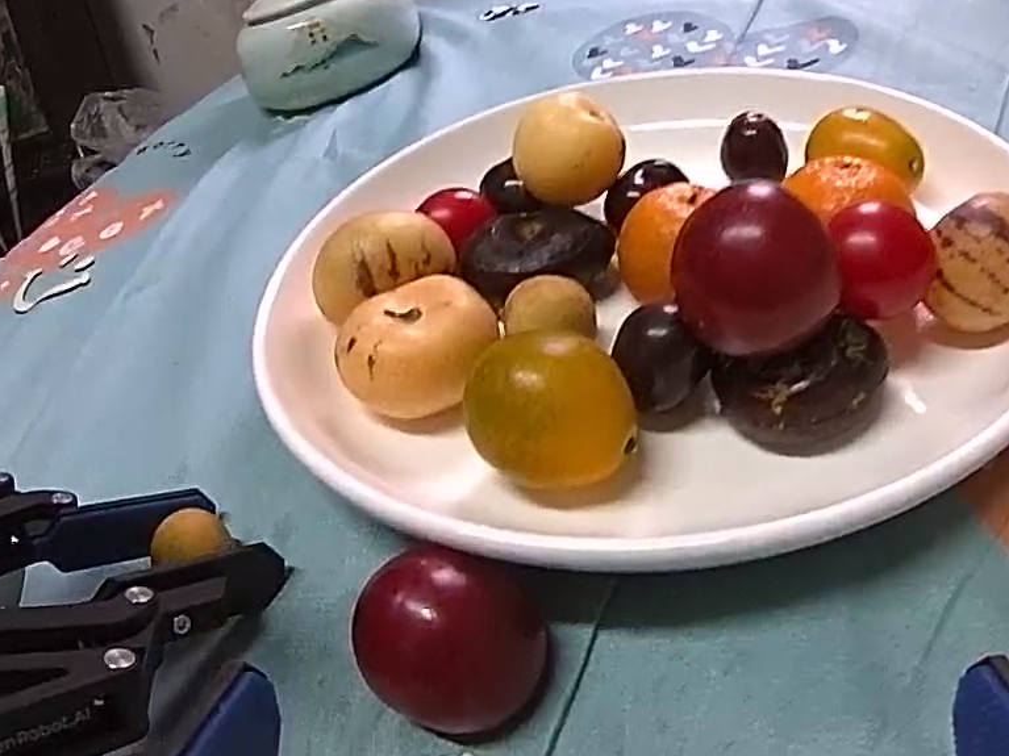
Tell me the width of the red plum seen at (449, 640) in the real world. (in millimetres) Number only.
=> 43
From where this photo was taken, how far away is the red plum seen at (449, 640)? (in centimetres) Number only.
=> 15.0
